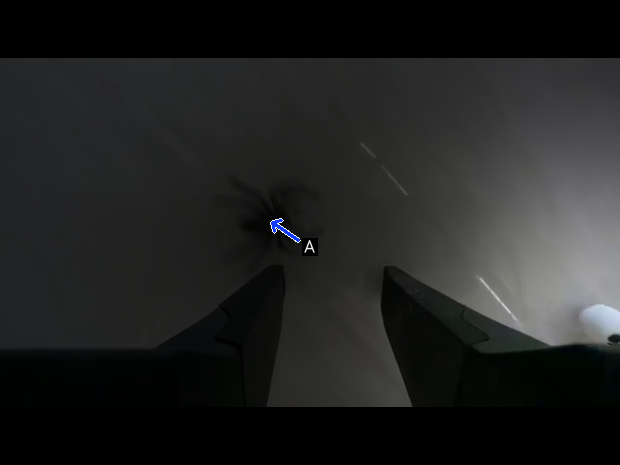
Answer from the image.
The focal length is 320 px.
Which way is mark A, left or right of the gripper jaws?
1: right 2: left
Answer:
2
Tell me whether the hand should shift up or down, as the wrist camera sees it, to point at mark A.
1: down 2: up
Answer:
2
